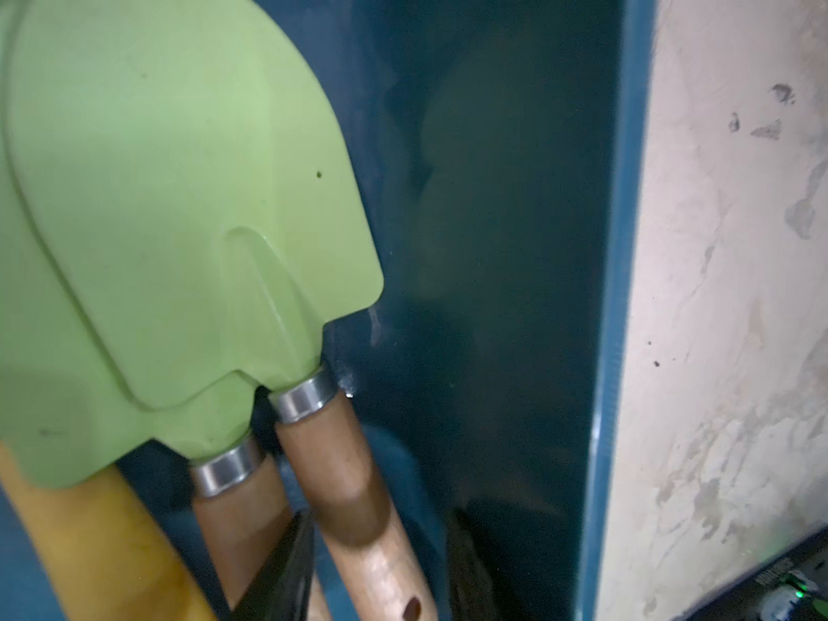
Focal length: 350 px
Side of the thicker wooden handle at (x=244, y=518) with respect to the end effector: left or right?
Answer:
left
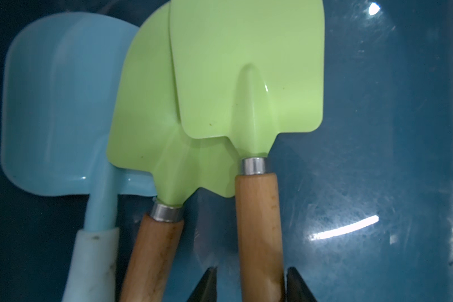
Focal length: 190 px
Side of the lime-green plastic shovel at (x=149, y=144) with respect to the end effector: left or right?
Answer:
left
